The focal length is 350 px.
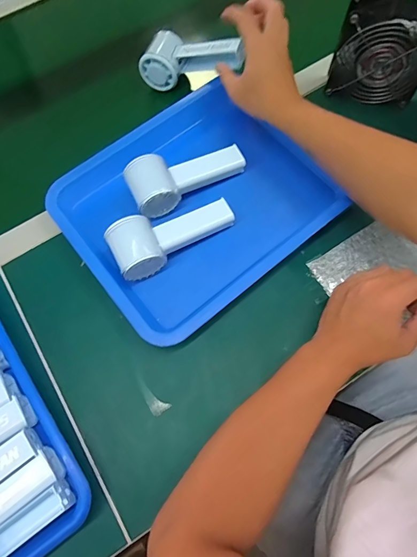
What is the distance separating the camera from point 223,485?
0.312m

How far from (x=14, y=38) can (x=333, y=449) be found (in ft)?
3.150

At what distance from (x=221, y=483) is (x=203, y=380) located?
0.361 feet

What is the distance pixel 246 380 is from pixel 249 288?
0.104 metres

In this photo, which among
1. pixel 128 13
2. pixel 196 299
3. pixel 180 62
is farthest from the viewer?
pixel 128 13

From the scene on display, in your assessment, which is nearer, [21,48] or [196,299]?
[196,299]

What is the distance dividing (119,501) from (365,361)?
0.284 metres

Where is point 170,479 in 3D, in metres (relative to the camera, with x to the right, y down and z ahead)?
(-0.040, 0.209, 0.368)

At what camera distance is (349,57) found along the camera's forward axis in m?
0.464

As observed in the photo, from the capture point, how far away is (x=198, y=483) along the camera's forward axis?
0.316 metres

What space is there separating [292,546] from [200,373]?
0.295 m

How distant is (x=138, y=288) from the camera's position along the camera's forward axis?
0.428 meters

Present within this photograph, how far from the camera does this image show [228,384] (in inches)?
15.71

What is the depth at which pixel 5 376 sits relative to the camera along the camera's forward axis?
0.387 metres

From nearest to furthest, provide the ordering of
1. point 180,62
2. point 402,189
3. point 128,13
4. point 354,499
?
point 354,499, point 402,189, point 180,62, point 128,13

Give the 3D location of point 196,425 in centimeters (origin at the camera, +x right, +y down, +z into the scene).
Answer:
(-1.3, 16.1, 38.8)

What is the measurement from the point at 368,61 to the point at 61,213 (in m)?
0.439

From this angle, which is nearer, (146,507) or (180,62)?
(146,507)

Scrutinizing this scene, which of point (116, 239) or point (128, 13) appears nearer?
point (116, 239)

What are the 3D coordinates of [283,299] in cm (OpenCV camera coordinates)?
(8.7, 2.4, 41.1)

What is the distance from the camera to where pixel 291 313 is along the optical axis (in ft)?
1.338

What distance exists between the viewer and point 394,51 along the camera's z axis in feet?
1.435

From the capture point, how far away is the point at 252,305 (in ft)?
1.343
